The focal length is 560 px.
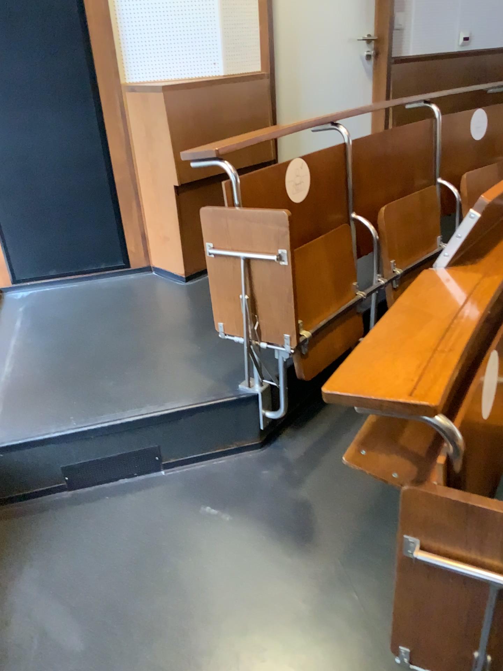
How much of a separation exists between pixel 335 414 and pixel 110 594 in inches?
41.2

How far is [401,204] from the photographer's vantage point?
2.32 metres

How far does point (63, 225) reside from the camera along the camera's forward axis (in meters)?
2.69

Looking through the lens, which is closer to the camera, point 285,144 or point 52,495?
point 52,495

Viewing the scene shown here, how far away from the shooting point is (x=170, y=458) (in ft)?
6.12

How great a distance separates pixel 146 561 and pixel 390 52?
10.2 ft

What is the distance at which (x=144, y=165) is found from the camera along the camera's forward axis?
2625 millimetres

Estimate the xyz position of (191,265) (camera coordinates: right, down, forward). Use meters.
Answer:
(-0.29, -0.32, 2.76)

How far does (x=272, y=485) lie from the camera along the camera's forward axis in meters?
1.77

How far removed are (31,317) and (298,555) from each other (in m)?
1.62

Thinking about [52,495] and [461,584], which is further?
[52,495]

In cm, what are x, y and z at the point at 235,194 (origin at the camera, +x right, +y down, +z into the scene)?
(-5, -43, 177)

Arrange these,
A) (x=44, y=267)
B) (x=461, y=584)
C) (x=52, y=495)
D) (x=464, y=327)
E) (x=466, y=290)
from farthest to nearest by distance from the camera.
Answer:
1. (x=44, y=267)
2. (x=52, y=495)
3. (x=466, y=290)
4. (x=464, y=327)
5. (x=461, y=584)

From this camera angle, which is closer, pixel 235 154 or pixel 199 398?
pixel 199 398

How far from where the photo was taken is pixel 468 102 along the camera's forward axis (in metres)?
2.60

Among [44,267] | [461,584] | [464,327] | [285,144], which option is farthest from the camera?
[44,267]

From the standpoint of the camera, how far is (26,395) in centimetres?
190

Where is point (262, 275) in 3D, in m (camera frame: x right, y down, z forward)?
(0.03, -0.15, 1.60)

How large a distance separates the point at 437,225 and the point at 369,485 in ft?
4.18

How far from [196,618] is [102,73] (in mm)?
2209

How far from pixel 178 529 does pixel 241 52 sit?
218cm

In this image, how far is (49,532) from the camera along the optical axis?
164 cm

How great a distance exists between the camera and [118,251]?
283 cm
